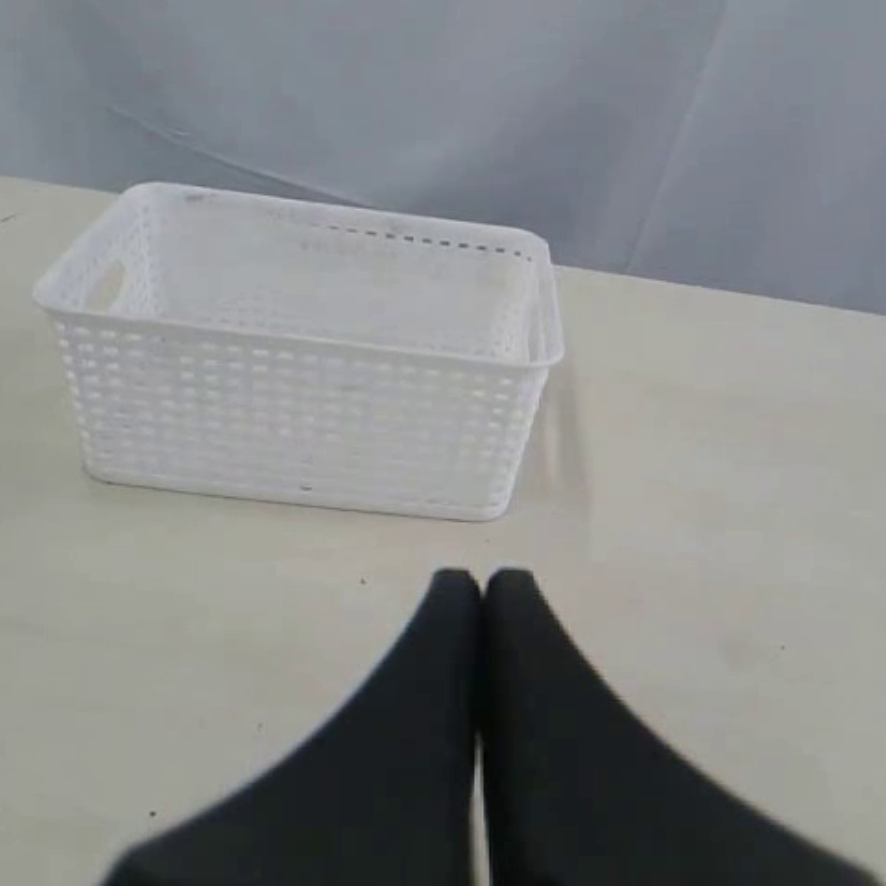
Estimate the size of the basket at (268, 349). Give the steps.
Physical size ~ 19.4 cm
Edges: (54, 322), (543, 383)
Size in the image = sqrt((543 - 54)**2 + (383 - 322)**2) = 493 px
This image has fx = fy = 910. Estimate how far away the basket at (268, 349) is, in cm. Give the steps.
Depth = focal length * physical size / size in the image = 910 * 19.4 / 493 = 35.8 cm
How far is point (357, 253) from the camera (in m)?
0.49
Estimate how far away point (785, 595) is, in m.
0.41
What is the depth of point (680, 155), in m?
0.95
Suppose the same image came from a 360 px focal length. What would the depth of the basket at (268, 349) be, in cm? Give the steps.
Depth = focal length * physical size / size in the image = 360 * 19.4 / 493 = 14.2 cm
